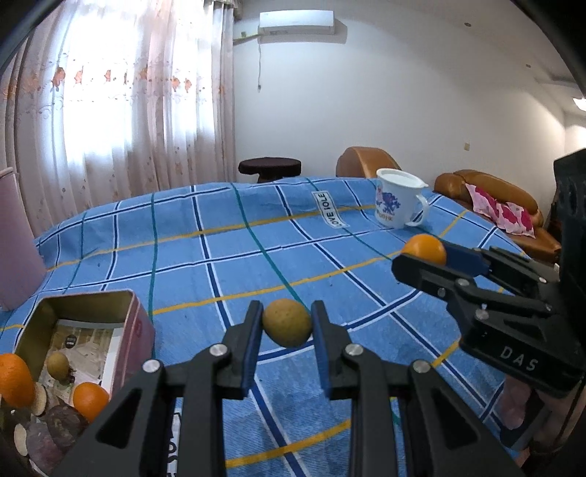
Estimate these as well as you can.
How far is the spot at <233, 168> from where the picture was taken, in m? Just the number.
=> 2.299
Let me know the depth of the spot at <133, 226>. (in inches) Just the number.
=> 12.4
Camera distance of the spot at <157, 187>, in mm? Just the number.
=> 1204
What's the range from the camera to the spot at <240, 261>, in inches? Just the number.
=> 11.2
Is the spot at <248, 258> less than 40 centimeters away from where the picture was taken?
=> Yes
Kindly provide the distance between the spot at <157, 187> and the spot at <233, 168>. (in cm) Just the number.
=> 122.9
